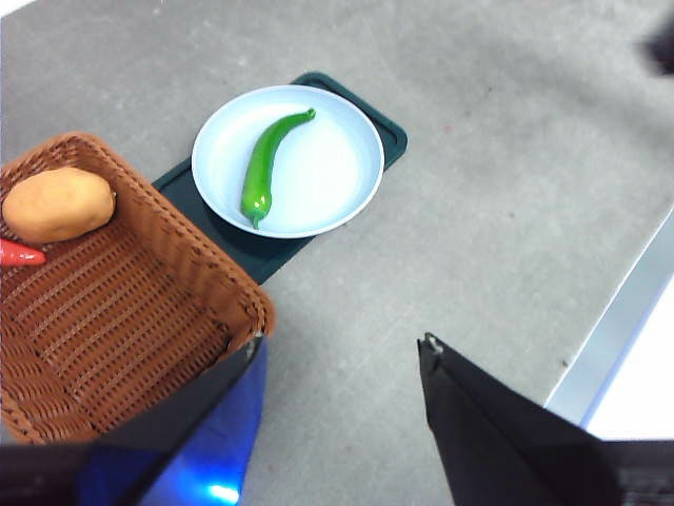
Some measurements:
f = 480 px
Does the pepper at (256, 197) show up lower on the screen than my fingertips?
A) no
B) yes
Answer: A
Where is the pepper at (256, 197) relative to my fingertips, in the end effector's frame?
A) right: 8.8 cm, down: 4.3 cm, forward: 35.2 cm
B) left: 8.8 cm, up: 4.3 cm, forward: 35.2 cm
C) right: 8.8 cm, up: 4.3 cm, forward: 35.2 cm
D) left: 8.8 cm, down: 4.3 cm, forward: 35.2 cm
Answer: D
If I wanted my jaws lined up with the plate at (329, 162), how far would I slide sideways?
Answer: Left: 1.8 cm
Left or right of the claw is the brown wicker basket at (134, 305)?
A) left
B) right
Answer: A
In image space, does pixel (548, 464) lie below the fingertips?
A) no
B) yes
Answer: B
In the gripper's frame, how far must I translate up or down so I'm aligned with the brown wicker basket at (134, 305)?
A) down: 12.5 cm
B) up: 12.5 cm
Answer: A
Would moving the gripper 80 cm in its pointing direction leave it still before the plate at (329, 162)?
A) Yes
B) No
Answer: B
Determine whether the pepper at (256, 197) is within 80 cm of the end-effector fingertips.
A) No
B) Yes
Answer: B
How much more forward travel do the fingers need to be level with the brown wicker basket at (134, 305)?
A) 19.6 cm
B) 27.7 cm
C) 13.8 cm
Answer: B
